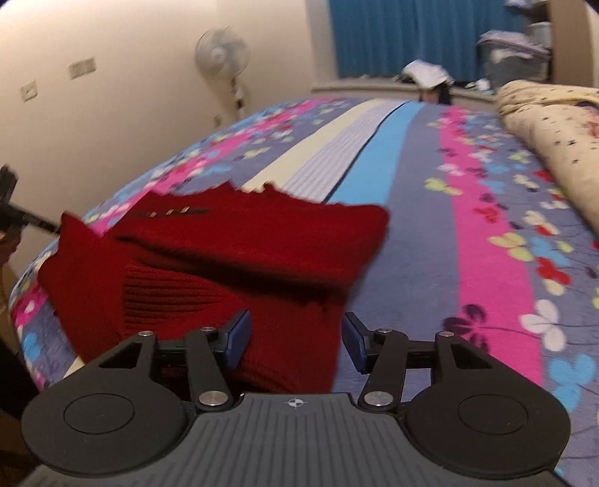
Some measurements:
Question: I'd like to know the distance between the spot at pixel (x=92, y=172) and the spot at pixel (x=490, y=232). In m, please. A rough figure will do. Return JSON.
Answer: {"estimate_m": 1.8}

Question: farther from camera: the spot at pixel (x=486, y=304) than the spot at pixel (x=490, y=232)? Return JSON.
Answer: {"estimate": false}

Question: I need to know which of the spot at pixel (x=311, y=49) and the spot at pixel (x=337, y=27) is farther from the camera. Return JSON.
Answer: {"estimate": "spot at pixel (x=337, y=27)"}

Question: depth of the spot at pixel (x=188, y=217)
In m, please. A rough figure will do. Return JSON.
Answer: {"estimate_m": 0.4}

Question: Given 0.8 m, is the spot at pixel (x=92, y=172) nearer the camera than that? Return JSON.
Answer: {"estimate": false}

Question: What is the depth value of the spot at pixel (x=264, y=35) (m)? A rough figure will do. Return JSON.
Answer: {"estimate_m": 1.7}

